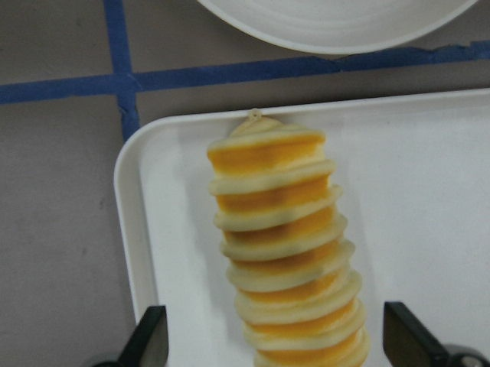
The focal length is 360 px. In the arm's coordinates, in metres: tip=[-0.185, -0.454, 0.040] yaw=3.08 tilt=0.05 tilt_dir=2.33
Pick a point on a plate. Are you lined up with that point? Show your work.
Plate: at (342, 27)
Where the gripper would land: (270, 300)
Error right in the picture ≈ 0.040 m
Error up in the picture ≈ 0.132 m
Picture right, in the arm's axes = (cos(yaw), sin(yaw)) = (cos(3.08), sin(3.08)) = (-0.998, 0.062)
Picture up, in the arm's axes = (-sin(yaw), cos(yaw)) = (-0.062, -0.998)
Move = error right · picture right + error up · picture up = 0.040 · (-0.998, 0.062) + 0.132 · (-0.062, -0.998) = (-0.048, -0.129) m
Target = tip + move = (-0.185, -0.454) + (-0.048, -0.129) = (-0.233, -0.583) m
Length of the move = √((-0.048)² + (-0.129)²) = 0.138 m
Lined up (within 0.02 m)? 0.138 ≥ 0.02, so no
